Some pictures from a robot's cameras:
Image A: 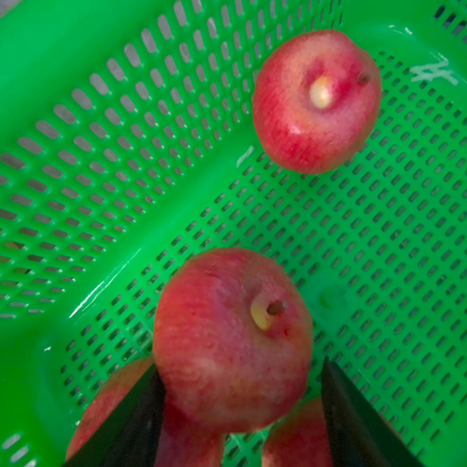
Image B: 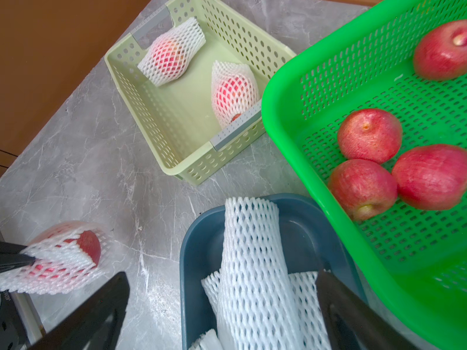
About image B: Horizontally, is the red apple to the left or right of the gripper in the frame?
right
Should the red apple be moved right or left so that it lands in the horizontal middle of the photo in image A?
left
